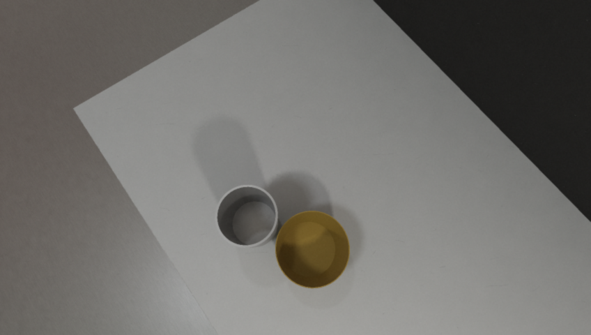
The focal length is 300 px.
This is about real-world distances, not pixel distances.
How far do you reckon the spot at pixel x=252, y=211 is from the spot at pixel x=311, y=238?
124 millimetres

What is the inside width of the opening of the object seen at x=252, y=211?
87 millimetres

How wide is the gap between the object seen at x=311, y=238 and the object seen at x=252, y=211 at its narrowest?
6 millimetres

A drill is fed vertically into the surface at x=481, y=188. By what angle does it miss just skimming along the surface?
90°

